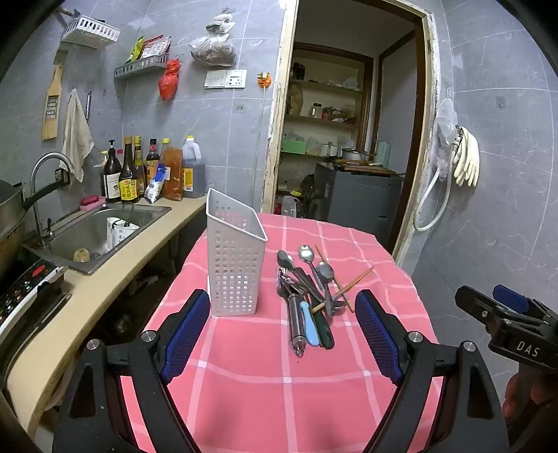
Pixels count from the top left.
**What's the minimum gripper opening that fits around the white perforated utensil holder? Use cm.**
7.0

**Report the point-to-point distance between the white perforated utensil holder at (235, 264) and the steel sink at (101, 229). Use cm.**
70.9

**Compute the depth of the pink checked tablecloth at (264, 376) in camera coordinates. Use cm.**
21.7

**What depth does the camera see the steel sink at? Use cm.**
60.0

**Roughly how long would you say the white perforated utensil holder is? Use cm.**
18.2

